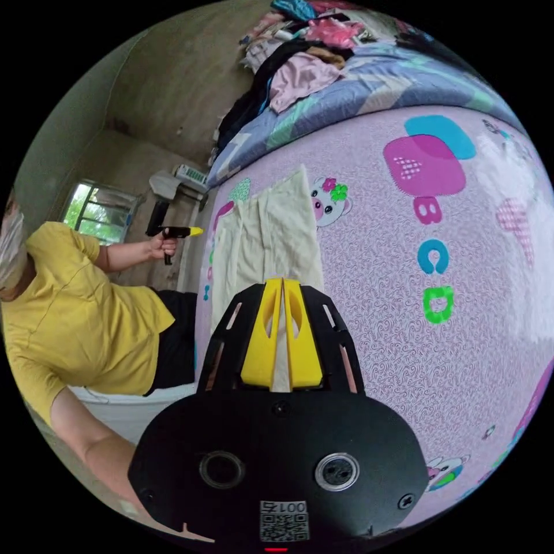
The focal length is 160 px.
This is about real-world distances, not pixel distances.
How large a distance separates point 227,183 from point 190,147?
329.3cm

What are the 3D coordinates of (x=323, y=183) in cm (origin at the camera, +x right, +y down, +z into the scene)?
(9.7, -21.8, 31.4)

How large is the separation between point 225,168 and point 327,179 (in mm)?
504

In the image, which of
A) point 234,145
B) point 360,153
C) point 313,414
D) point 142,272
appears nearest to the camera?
point 313,414

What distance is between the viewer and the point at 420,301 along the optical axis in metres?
0.175

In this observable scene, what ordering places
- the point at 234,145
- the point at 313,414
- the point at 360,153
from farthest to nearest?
the point at 234,145 > the point at 360,153 > the point at 313,414

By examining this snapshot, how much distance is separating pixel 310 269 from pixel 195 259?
109.99 inches

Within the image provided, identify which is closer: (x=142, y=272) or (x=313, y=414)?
(x=313, y=414)

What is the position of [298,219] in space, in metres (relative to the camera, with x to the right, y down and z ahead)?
(0.040, -0.135, 0.328)

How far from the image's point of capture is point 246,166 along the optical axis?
55.9cm

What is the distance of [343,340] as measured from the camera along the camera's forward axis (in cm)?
7.3

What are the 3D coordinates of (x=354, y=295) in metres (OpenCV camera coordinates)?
(0.120, 0.019, 0.245)

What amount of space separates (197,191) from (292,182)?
3.475 metres

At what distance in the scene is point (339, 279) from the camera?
26.5 centimetres

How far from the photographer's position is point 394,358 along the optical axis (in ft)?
0.611

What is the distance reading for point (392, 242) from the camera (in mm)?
213

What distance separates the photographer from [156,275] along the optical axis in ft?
8.189

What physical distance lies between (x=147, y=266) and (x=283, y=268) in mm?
3124

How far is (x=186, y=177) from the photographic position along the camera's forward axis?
245.7 centimetres

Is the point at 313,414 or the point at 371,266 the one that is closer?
the point at 313,414

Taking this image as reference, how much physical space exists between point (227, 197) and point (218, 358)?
2.240 feet

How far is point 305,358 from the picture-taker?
6.7 cm
